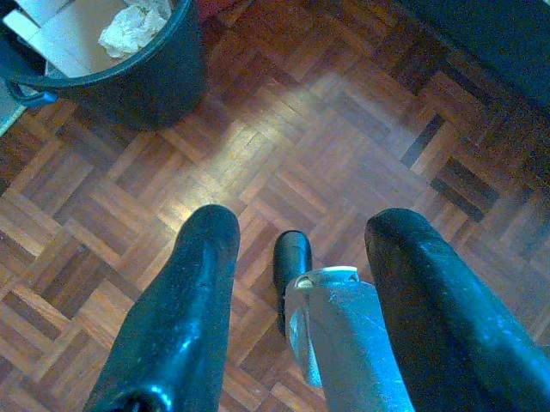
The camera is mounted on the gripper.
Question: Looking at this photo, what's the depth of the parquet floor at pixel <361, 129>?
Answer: About 26.0 inches

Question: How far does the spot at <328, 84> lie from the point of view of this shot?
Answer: About 26.3 inches

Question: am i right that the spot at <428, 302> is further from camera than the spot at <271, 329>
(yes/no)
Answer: No

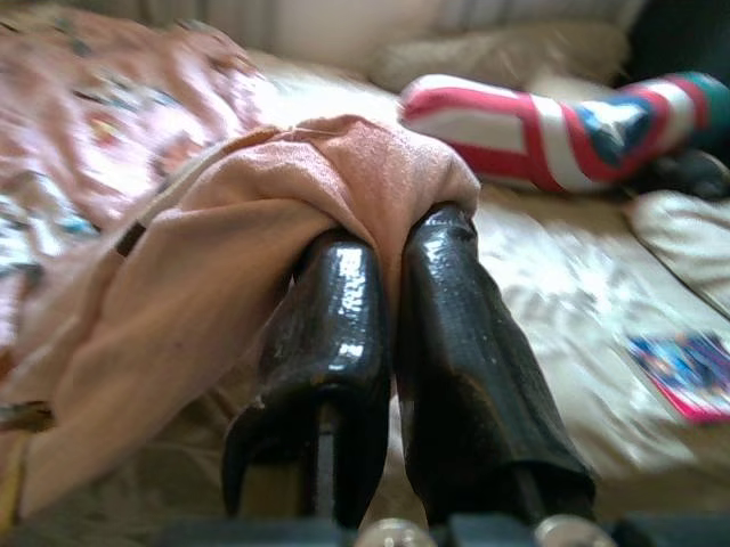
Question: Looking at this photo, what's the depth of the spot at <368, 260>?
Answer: About 2.7 inches

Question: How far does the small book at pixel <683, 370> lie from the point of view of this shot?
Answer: About 28.6 inches

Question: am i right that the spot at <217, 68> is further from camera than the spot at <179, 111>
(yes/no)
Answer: Yes

